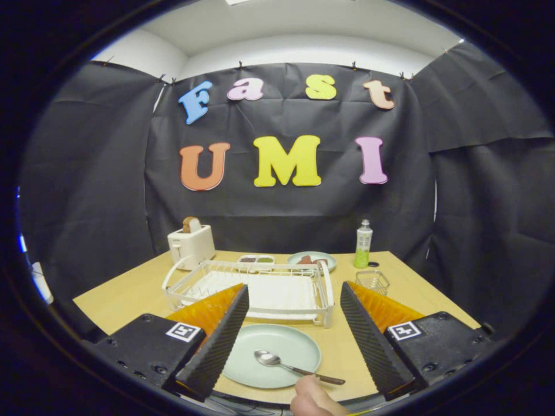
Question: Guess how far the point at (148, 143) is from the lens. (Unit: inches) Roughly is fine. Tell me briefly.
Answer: It's about 36 inches away.

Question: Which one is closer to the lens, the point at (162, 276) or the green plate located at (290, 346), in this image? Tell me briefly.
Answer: The green plate located at (290, 346) is closer to the camera.

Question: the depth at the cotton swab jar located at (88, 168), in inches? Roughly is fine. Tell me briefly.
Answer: No cotton swab jar in view, so I can't say.

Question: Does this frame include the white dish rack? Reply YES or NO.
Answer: YES

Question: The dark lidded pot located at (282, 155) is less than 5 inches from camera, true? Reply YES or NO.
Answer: I'd need a view that shows the dark lidded pot, and this one doesn't.

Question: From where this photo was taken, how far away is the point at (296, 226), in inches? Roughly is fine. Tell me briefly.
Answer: 36 inches or so.

